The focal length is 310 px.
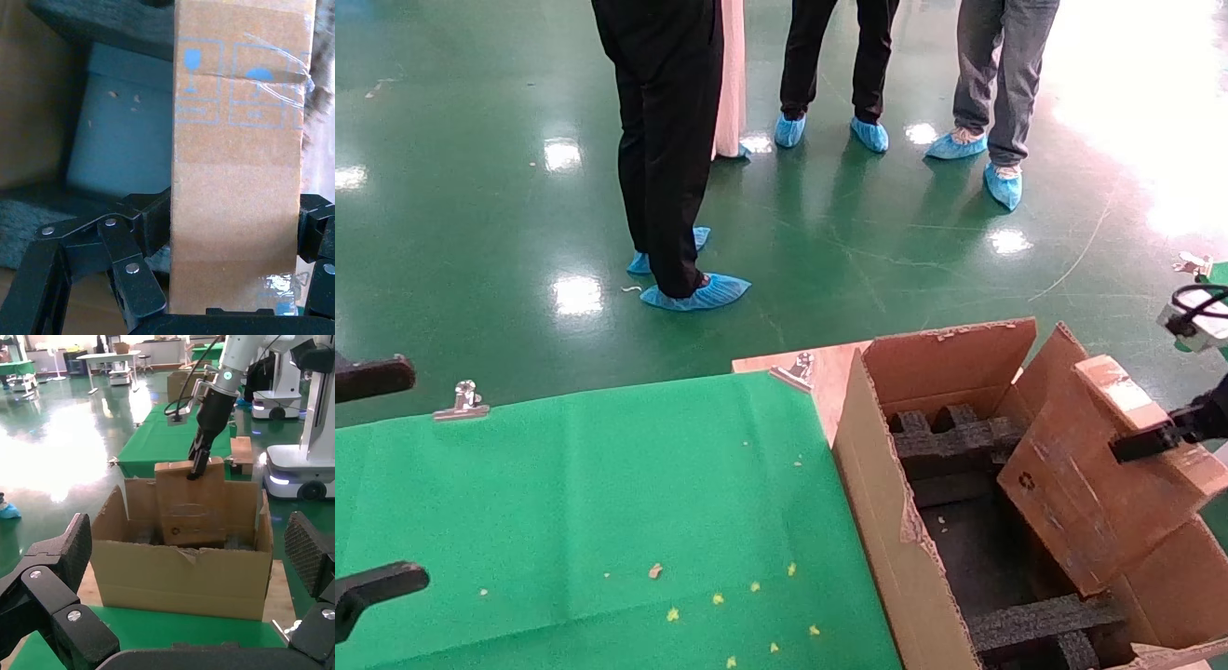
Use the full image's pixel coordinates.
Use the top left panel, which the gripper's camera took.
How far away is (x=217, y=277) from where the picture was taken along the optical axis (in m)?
0.119

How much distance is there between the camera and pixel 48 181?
0.486 metres

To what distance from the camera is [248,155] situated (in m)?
0.116

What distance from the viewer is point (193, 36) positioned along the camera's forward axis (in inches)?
4.48

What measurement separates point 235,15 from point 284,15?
0.063 feet

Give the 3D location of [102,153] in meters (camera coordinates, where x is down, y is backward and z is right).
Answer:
(-0.020, -0.461, -0.092)

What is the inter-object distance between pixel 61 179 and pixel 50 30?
0.208 meters

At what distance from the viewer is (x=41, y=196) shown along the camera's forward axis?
41.6 cm

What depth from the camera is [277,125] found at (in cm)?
11.4

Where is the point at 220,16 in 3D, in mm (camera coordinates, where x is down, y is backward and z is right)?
(-57, -113, 20)

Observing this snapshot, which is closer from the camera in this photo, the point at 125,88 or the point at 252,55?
the point at 252,55

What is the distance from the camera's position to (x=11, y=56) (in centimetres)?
36.7

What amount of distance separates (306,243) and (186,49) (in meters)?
0.090

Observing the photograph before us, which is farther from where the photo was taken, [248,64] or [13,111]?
[13,111]

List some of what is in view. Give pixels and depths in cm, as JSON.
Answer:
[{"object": "cardboard box", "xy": [237, 140], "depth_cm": 11.5}]

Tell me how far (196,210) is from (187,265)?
0.022 meters

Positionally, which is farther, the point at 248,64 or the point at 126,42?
the point at 126,42

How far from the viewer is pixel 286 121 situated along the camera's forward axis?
0.375ft
